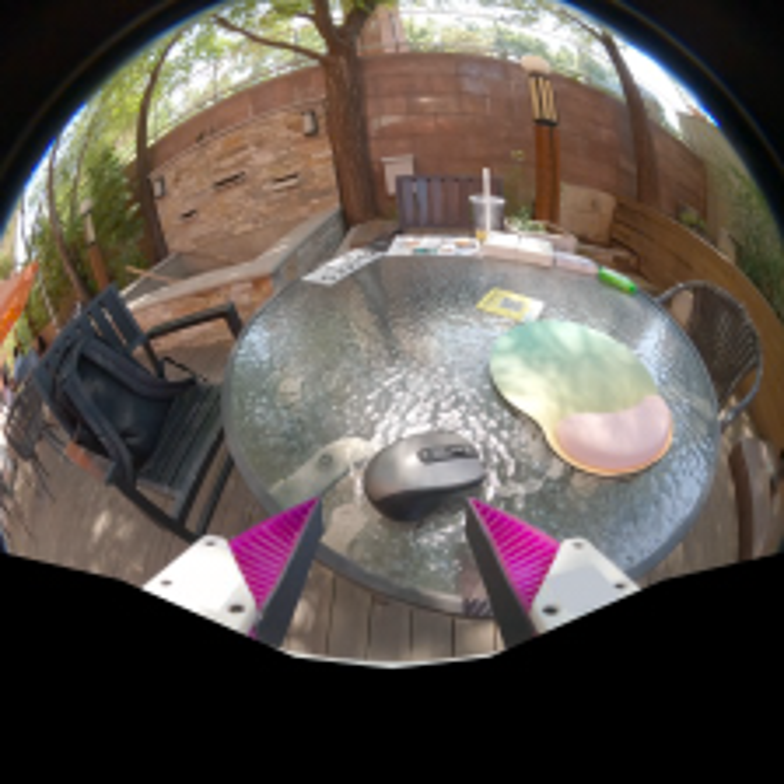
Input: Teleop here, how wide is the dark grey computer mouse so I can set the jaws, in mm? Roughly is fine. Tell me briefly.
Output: The real-world width of the dark grey computer mouse is close to 52 millimetres.
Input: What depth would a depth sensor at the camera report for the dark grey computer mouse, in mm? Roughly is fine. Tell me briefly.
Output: In camera coordinates, the dark grey computer mouse has a depth of 207 millimetres.
